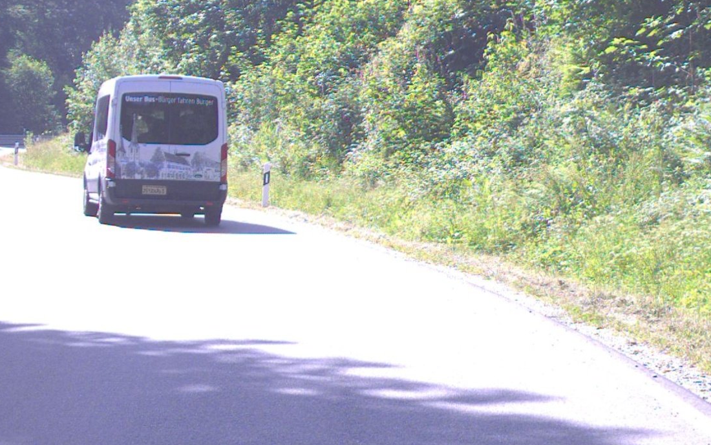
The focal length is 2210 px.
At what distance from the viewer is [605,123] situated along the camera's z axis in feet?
119

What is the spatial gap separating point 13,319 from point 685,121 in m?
16.8

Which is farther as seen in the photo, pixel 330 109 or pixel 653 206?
pixel 330 109

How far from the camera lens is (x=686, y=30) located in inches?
1471

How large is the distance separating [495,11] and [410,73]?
13.3 feet

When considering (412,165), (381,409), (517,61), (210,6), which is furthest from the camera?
(210,6)

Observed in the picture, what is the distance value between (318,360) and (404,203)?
2618 cm

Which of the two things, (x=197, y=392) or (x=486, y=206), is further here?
(x=486, y=206)

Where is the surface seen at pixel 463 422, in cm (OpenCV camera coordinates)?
(58, 107, 1195)

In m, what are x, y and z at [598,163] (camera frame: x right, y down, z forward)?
(3.35, -0.81, 30.51)

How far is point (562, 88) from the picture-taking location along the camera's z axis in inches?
1529

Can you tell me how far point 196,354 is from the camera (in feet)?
50.7

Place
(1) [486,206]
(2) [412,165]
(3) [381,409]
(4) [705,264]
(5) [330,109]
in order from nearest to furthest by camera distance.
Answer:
(3) [381,409], (4) [705,264], (1) [486,206], (2) [412,165], (5) [330,109]

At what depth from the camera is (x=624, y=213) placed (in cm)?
2950

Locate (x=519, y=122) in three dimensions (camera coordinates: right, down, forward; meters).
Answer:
(3.08, -1.86, 41.56)

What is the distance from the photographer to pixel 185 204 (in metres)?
35.2

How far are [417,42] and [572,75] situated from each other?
7358 millimetres

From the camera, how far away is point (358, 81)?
5390 cm

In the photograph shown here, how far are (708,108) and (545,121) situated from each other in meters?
5.10

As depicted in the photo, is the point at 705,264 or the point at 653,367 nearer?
the point at 653,367

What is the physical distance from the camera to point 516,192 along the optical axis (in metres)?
36.2

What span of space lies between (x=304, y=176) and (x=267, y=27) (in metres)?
21.9

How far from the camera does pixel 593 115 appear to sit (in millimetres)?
33040
